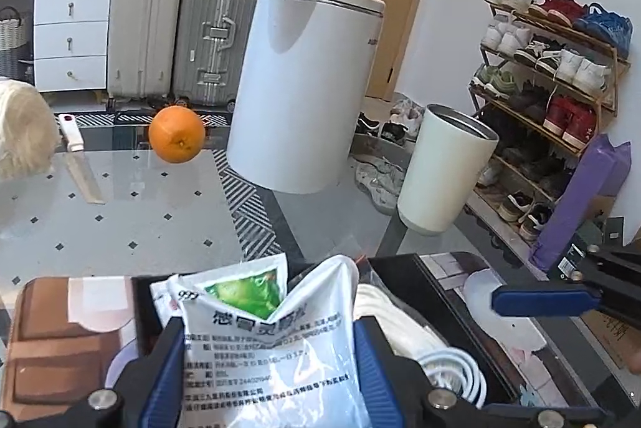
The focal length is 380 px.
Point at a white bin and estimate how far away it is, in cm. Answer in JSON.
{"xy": [308, 80], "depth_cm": 35.0}
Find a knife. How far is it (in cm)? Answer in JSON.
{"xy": [81, 167], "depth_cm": 37.8}
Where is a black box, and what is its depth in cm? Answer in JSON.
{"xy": [430, 286], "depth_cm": 22.0}
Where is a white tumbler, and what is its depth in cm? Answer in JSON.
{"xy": [445, 167], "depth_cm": 34.8}
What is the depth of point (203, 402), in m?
0.104
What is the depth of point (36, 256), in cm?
26.7
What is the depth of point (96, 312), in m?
0.238
